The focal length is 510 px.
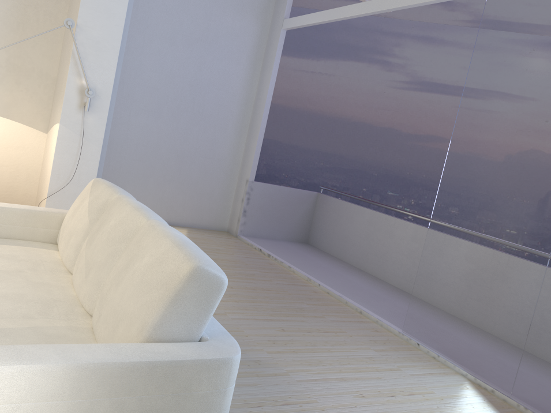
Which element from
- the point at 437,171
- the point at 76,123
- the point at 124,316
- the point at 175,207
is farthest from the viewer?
the point at 437,171

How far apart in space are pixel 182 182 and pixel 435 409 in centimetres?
446

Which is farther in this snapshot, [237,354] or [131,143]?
[131,143]

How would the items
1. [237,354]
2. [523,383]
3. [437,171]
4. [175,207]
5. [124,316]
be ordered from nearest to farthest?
[237,354] → [124,316] → [523,383] → [175,207] → [437,171]

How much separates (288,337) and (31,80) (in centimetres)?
314

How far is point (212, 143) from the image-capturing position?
668cm

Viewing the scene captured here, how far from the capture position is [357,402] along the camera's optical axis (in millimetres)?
2822

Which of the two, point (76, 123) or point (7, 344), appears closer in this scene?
point (7, 344)

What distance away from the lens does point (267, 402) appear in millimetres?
2604

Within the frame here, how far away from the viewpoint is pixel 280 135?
10.1 meters

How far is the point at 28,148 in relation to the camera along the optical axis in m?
4.56

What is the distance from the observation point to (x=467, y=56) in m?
8.88

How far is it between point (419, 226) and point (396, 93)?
4.41 metres

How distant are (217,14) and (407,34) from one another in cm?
426

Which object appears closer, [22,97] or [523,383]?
[523,383]

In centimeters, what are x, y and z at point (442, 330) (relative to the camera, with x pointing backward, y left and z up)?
(-382, -124, -92)

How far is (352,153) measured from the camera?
961 cm

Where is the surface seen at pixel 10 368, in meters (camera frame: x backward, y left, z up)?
(-1.32, 0.69, -0.42)

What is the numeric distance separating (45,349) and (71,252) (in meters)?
1.41

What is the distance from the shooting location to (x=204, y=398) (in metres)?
1.64

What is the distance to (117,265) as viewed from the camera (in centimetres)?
211

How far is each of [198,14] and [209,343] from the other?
5.37 metres

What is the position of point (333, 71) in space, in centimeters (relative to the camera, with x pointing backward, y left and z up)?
(-969, -110, 255)
